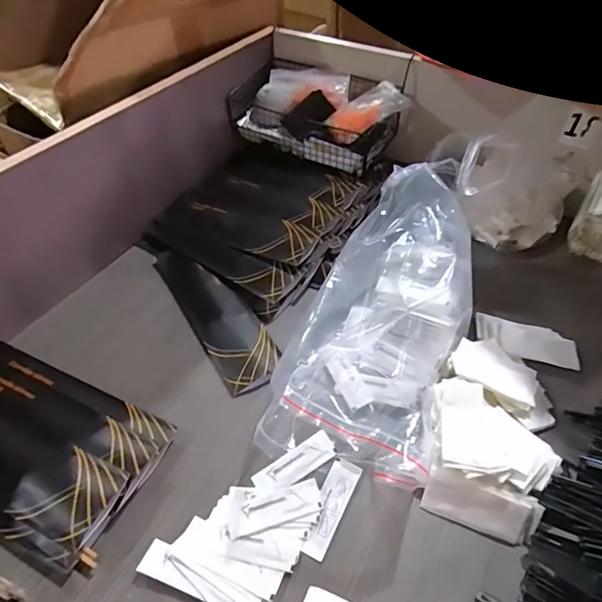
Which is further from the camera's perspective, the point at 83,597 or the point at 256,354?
the point at 256,354

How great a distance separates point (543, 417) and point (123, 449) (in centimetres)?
46.8

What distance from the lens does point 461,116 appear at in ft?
2.463

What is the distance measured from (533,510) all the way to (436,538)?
0.315ft

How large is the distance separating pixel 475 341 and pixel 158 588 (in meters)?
0.446

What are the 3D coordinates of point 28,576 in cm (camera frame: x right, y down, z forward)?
(-24.9, 25.2, 40.9)

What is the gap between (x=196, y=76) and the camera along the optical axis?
0.682 metres

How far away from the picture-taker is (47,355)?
567 millimetres

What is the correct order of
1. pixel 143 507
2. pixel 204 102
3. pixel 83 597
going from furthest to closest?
pixel 204 102 → pixel 143 507 → pixel 83 597

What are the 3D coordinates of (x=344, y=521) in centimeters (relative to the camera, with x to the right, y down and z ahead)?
(4.3, 22.0, 44.8)

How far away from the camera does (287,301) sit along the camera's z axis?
0.631 m

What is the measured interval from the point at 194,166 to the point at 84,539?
0.563 metres

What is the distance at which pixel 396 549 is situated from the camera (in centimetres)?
43.2

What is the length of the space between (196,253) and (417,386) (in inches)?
14.97

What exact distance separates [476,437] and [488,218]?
405mm

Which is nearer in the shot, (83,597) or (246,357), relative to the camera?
(83,597)

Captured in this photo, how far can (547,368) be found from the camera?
1.885ft

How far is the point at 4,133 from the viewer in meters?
0.827

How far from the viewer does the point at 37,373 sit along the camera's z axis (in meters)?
0.549

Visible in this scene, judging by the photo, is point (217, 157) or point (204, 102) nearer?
point (204, 102)

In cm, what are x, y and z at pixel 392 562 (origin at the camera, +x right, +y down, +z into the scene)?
(8.7, 24.8, 42.4)

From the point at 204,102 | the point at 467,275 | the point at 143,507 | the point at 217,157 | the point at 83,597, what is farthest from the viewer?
the point at 217,157

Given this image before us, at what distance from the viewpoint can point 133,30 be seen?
0.676 m
